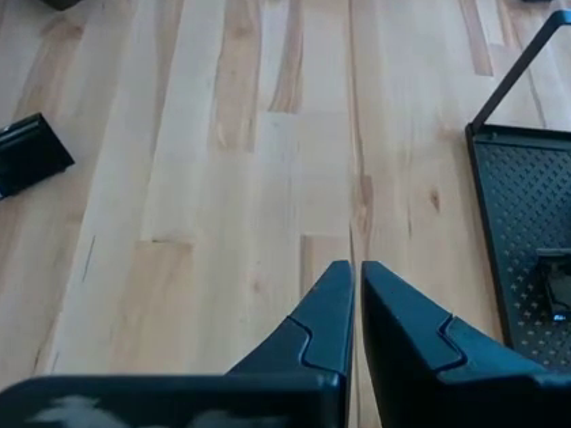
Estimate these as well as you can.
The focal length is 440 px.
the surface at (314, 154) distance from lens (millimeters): 418
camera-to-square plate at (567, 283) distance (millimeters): 375
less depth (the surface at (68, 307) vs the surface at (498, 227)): surface at (68, 307)
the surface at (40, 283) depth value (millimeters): 348
